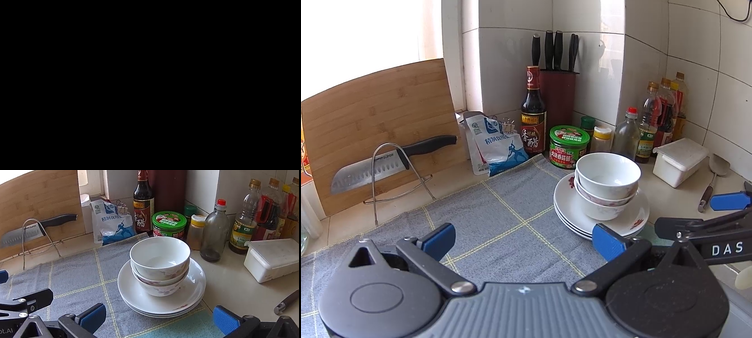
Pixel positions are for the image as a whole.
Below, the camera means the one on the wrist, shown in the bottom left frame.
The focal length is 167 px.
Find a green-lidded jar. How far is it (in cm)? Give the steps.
Position in the image: (169, 223)
Opposite edges: (152, 222), (184, 226)
Size in the image = √((184 - 152)² + (226 - 222)²) = 32 px
Real size ≈ 9.6 cm
Depth = focal length · real size / size in the image = 167 · 9.6 / 32 = 50.1 cm
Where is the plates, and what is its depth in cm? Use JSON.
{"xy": [193, 292], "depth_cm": 33.1}
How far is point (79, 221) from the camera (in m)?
0.47
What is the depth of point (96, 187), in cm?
58.6
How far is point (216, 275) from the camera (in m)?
0.42
